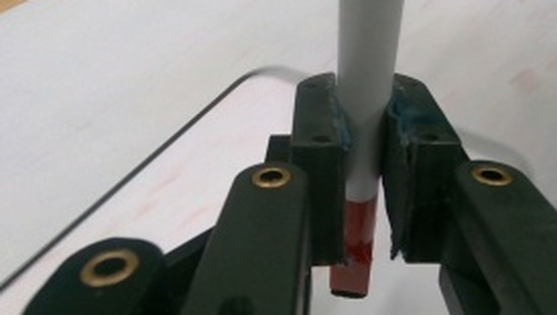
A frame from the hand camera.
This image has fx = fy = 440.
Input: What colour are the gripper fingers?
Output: Black or very dark green
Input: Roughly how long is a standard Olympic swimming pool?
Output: 50 metres
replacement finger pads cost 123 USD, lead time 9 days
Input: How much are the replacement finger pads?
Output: 123 USD
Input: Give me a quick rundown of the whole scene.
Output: A two-fingered gripper is holding a pen-like stick upright between its jaws. Below is a pale surface with some faint smudges, and a thin dark line or cable-like shape runs across the left side.
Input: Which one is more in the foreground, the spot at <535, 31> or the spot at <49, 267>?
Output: Looking at the spot at <535, 31> and the spot at <49, 267>, the camera sits closer to the spot at <49, 267>.
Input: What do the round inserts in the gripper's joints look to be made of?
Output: They look like brass or a similar gold-coloured metal.
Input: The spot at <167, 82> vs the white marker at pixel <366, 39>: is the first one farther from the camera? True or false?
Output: True
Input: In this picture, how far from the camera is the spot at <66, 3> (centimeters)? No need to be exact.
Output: The camera sees the spot at <66, 3> at a depth of 34 cm.
